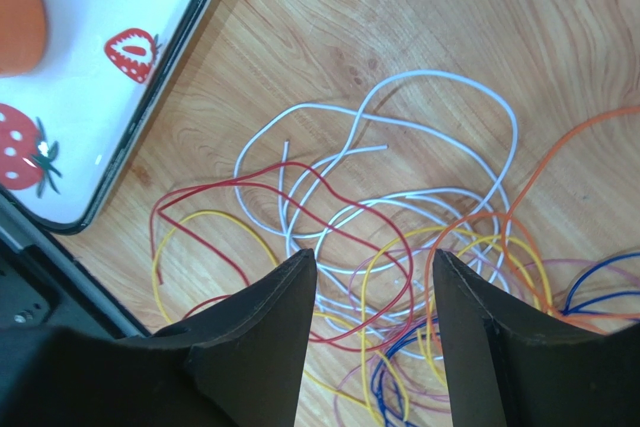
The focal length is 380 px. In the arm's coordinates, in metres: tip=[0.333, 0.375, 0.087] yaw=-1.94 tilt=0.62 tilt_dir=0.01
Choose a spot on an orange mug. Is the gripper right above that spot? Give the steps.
Orange mug: pixel (19, 61)
Going straight down, the gripper lands at: (405, 206)
Gap right in the image ≈ -0.238 m
Gap up in the image ≈ 0.081 m
Image right, in the arm's axes = (cos(yaw), sin(yaw)) = (cos(-1.94), sin(-1.94)) = (-0.361, -0.933)
Image up, in the arm's axes = (-sin(yaw), cos(yaw)) = (0.933, -0.361)
Move = gap right × image right + gap up × image up = -0.238 × (-0.361, -0.933) + 0.081 × (0.933, -0.361) = (0.161, 0.193) m
Goal = tip + move = (0.333, 0.375) + (0.161, 0.193) = (0.494, 0.568) m
Distance to move = √(0.161² + 0.193²) = 0.251 m
Lined up (within 0.02 m)? 0.251 ≥ 0.02, so no
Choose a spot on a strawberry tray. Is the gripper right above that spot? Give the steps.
Strawberry tray: pixel (77, 105)
Going straight down, the gripper lands at: (405, 206)
Gap right in the image ≈ -0.219 m
Gap up in the image ≈ 0.054 m
Image right, in the arm's axes = (cos(yaw), sin(yaw)) = (cos(-1.94), sin(-1.94)) = (-0.361, -0.933)
Image up, in the arm's axes = (-sin(yaw), cos(yaw)) = (0.933, -0.361)
Move = gap right × image right + gap up × image up = -0.219 × (-0.361, -0.933) + 0.054 × (0.933, -0.361) = (0.129, 0.185) m
Goal = tip + move = (0.333, 0.375) + (0.129, 0.185) = (0.462, 0.560) m
Distance to move = √(0.129² + 0.185²) = 0.226 m
Lined up (within 0.02 m)? 0.226 ≥ 0.02, so no
